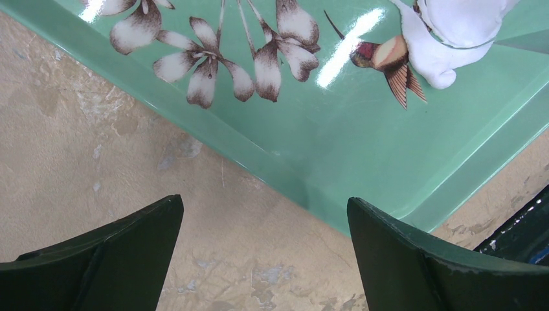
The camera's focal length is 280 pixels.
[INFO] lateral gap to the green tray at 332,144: Right: 0.042 m.
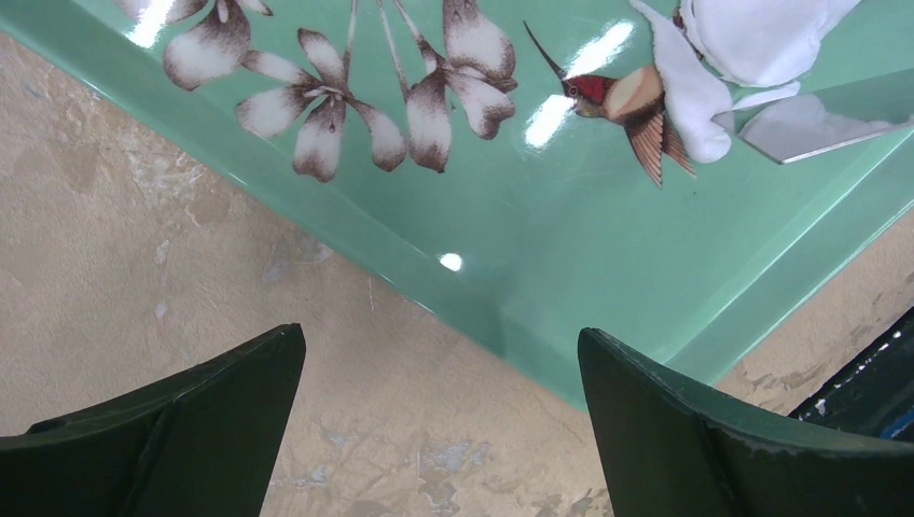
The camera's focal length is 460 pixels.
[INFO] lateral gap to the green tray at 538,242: Right: 0.036 m.
